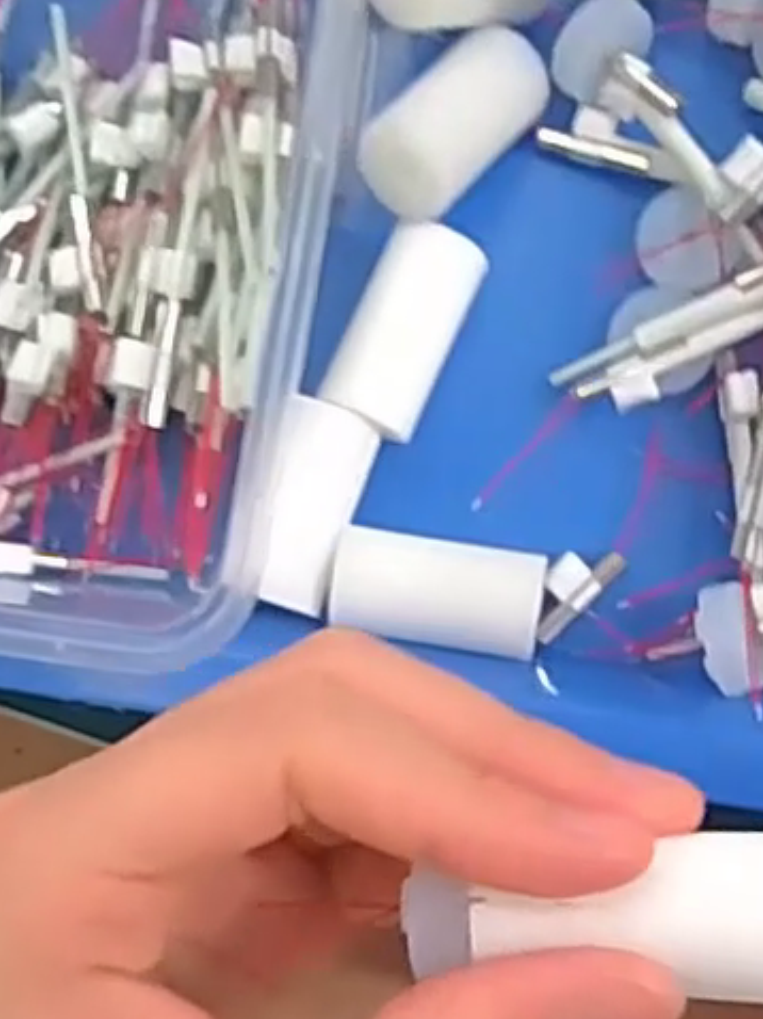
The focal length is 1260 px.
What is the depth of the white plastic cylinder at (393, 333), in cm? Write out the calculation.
Opposite edges: (452, 228), (362, 421)
Real size ≈ 4.2 cm
Size in the image = √((452 - 362)² + (421 - 228)²) = 213 px
Depth = focal length × real size / size in the image = 1260 × 4.2 / 213 = 24.8 cm
